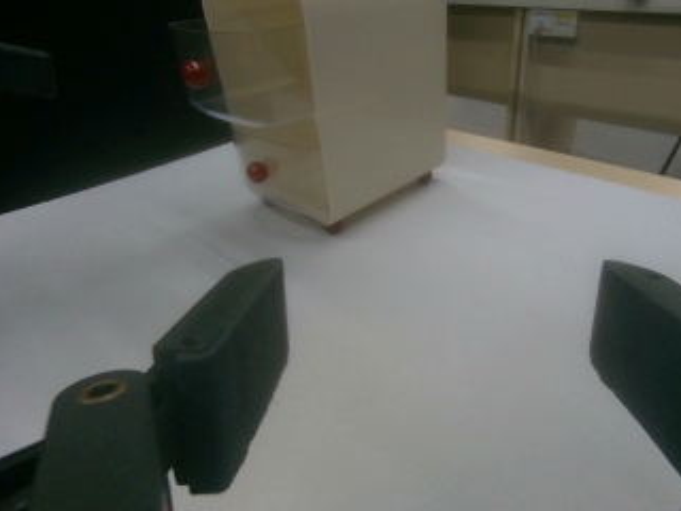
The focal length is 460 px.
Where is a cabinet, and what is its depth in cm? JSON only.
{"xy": [362, 96], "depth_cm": 35.4}
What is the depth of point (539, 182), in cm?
46.9
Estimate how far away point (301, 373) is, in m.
0.27
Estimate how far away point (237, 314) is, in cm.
7.6
